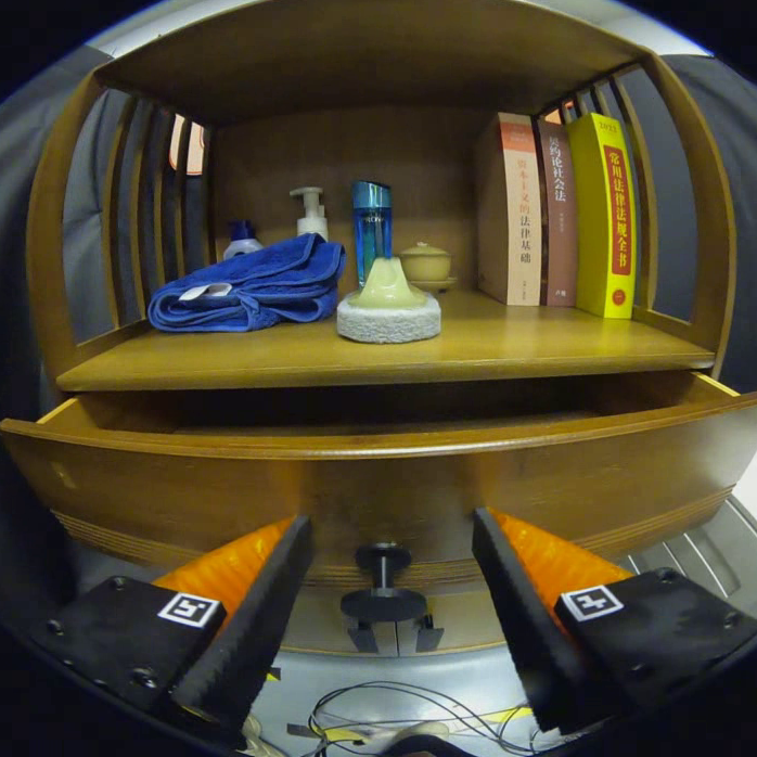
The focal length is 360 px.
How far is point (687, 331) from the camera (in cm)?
23.5
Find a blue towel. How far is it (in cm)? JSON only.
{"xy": [282, 278], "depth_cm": 30.7}
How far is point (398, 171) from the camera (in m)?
0.460
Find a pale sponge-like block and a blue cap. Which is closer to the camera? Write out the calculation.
Pale sponge-like block: pixel (369, 324), depth ≈ 24.0 cm
Blue cap: pixel (369, 191), depth ≈ 41.5 cm
Comparison: 24.0 < 41.5
Closer to the camera: pale sponge-like block
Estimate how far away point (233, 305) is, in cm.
29.6
